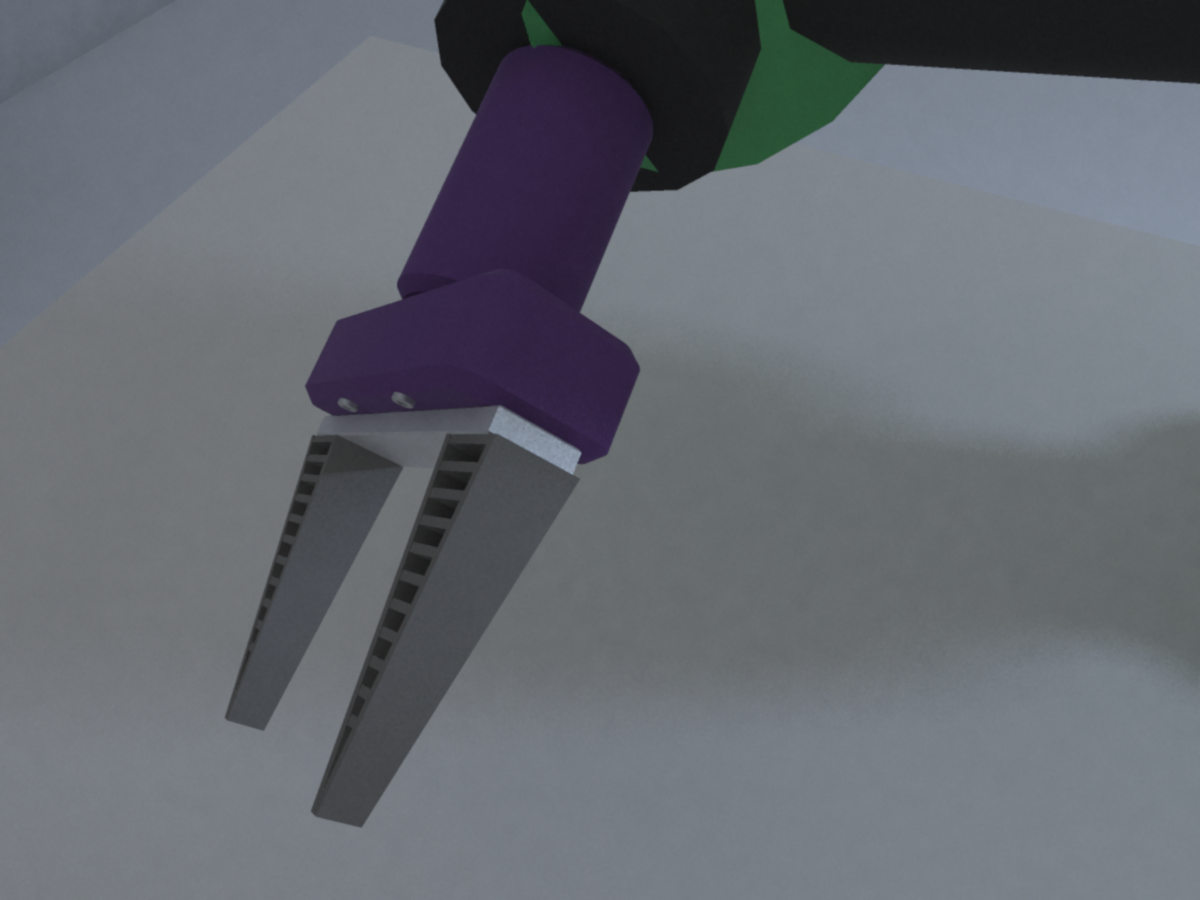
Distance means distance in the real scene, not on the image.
Can you measure the spot at 443,667 to the spot at 319,481? Reply in plain English. Answer: 8.2 cm or so.
Which is closest to the camera between the spot at 443,667 and the spot at 619,149? Reply in plain English. Answer: Looks like the spot at 443,667.
Is the spot at 317,600 at less than 9 cm from the camera? Return a boolean. Answer: false
